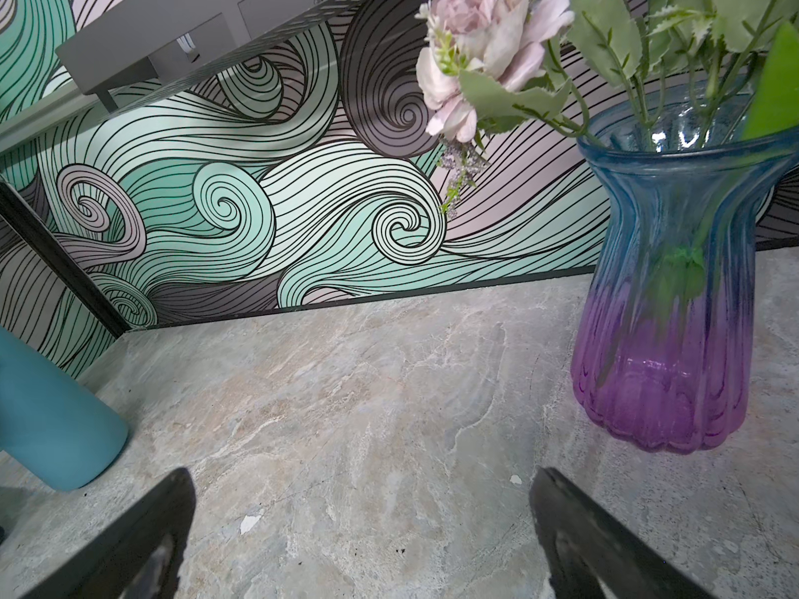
Would the broad green leaf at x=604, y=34 be in the half of this photo touching the neighbouring image if the neighbour went on the left? -> no
To drag a selection box from the center of the purple vase to the center of the broad green leaf in top-origin pixel coordinates, would the y displacement be positive or negative? -> negative
